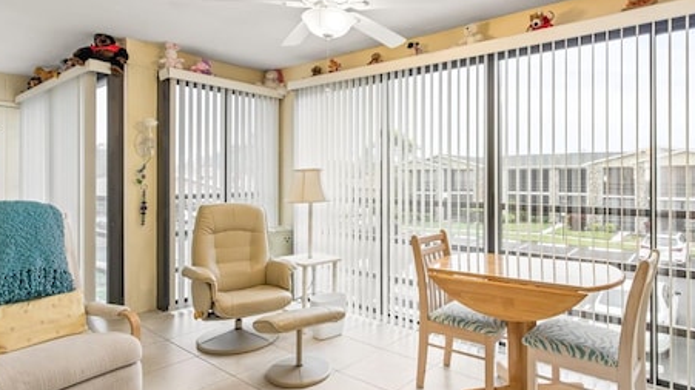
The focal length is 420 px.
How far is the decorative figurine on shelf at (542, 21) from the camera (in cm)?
294.3
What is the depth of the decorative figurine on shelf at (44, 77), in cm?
463.7
